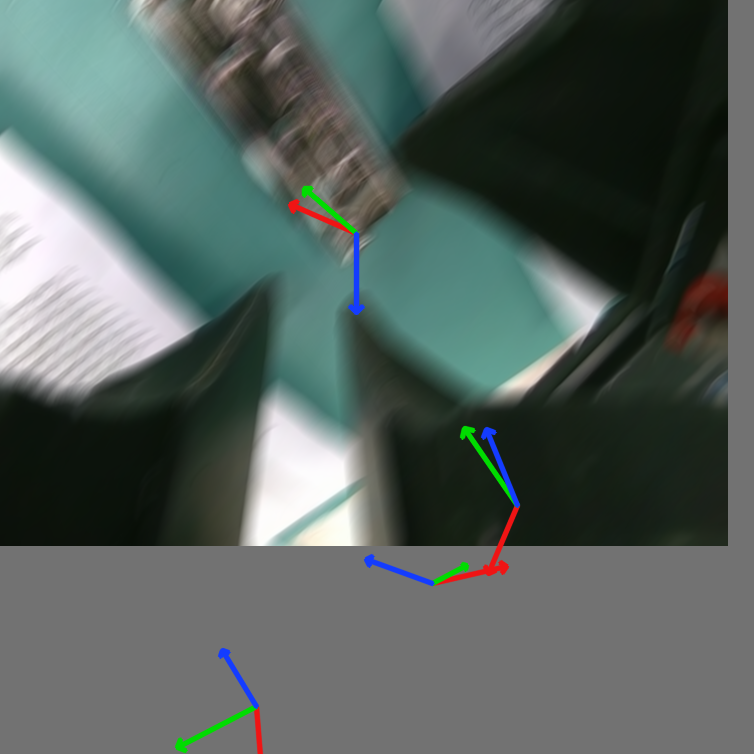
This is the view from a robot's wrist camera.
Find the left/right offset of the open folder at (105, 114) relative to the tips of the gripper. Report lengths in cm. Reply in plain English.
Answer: Roughly 5.3 centimeters to the left for the open folder at (105, 114).
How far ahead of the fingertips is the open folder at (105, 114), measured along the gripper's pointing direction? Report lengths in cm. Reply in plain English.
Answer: Something like 3.2 centimeters.
